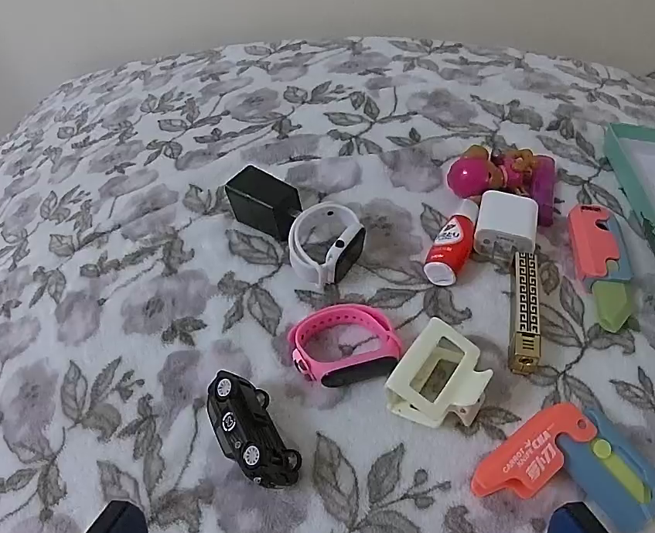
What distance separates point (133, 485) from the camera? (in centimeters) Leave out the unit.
24.4
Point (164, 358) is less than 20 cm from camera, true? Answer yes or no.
No
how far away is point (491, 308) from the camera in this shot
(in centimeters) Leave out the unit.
29.0
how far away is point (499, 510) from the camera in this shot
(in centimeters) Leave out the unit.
20.6
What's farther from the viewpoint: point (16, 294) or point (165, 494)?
point (16, 294)
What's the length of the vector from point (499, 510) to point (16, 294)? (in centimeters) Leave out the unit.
43.3
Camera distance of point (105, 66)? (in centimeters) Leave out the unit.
84.2
